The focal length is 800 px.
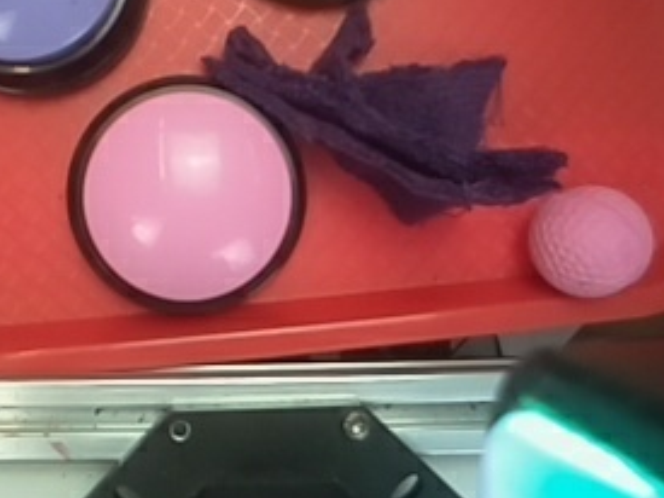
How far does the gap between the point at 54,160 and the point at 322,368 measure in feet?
0.414

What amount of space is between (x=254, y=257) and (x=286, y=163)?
0.111 feet

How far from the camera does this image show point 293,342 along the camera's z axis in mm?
292

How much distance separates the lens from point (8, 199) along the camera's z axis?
11.23 inches

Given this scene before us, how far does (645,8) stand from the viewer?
324 millimetres

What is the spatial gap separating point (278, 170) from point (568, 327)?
0.414ft

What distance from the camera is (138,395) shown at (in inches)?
11.21

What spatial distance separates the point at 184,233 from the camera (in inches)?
10.38

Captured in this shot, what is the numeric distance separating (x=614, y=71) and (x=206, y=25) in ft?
0.524

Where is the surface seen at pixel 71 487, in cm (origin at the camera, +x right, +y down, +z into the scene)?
(-9.6, 8.9, 29.0)

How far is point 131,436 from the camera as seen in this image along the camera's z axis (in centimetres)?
28.6

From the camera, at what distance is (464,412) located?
11.92 inches

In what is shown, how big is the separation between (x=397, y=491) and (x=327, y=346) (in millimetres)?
54

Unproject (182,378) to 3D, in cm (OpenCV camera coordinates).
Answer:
(-5.4, 4.7, 28.9)

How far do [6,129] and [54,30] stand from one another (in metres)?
0.051

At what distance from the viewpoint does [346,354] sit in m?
0.304

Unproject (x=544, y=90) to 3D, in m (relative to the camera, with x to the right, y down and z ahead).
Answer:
(0.082, -0.061, 0.317)

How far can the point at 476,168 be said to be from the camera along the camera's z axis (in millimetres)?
256
